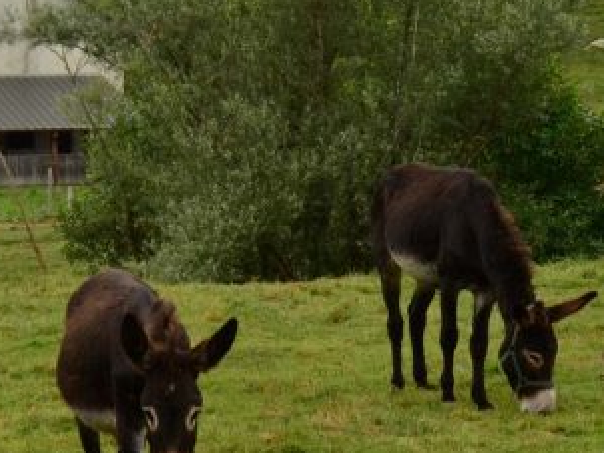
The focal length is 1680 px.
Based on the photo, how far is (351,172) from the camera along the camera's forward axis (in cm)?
2646

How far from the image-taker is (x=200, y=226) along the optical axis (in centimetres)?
2596

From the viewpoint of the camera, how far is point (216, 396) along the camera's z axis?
1556 cm

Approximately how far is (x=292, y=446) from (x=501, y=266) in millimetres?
2734

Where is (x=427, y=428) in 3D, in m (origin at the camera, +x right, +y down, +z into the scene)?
(1.02, 1.64, 13.88)

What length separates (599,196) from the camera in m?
29.8

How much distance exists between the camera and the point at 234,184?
85.8ft

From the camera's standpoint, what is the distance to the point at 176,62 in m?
28.0

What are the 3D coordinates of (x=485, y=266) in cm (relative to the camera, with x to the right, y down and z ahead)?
(159, 34, 1481)

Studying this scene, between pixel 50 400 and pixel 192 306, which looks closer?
pixel 50 400

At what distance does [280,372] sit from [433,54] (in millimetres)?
11447

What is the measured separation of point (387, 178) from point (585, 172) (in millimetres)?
13450

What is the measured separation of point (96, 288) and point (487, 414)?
522cm

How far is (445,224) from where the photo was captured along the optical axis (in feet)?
49.6

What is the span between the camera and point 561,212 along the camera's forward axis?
29.2 meters

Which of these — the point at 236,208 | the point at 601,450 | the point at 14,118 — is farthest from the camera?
the point at 14,118

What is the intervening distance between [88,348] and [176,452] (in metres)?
1.25

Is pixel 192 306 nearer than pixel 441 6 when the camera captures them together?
Yes

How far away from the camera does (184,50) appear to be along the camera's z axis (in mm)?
27938

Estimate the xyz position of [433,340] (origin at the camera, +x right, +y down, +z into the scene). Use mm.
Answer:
(1412, 1221, 18307)

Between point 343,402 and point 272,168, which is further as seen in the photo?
point 272,168

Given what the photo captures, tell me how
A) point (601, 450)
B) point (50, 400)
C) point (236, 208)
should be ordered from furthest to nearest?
point (236, 208) → point (50, 400) → point (601, 450)

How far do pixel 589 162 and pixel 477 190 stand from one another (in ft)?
47.7
